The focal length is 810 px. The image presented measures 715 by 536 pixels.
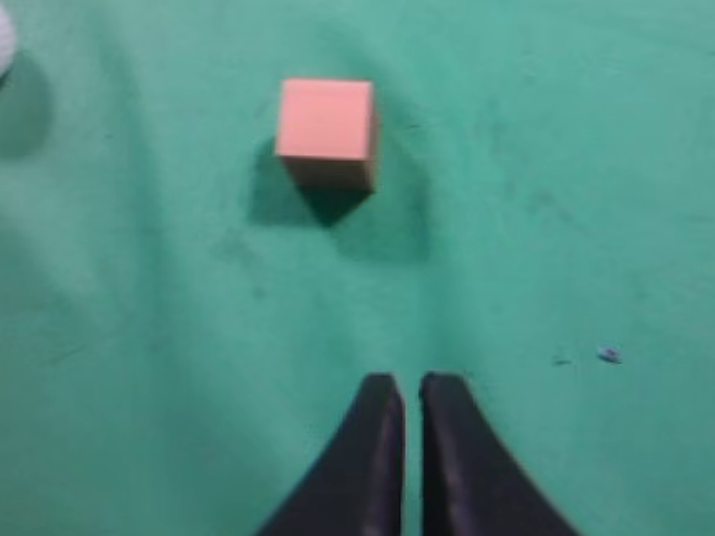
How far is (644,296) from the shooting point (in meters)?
0.278

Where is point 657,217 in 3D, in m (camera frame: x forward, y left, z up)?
(0.282, -0.107, 0.018)

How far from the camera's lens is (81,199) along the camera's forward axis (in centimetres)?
31.2

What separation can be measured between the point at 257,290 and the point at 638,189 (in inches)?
5.59

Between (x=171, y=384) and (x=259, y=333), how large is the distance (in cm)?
3.5

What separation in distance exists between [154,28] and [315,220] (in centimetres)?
10.3

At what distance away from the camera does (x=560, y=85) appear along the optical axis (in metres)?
0.296

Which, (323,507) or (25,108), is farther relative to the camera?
(25,108)

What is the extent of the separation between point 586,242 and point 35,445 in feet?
0.679

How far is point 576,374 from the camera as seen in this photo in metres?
0.277

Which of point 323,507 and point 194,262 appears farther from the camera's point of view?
point 194,262

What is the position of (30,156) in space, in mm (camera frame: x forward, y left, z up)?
(319, 124, 43)

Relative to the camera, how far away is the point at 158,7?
12.76 inches

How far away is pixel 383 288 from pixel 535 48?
0.354 ft

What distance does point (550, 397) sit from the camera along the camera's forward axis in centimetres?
27.7

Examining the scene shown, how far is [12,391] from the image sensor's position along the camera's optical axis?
0.304 metres

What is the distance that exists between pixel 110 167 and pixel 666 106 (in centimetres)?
20.9

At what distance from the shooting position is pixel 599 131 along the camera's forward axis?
291 millimetres

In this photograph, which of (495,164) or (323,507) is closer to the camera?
(323,507)

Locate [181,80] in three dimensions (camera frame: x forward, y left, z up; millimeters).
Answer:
(317, 68, 73)

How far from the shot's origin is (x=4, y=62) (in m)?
0.315
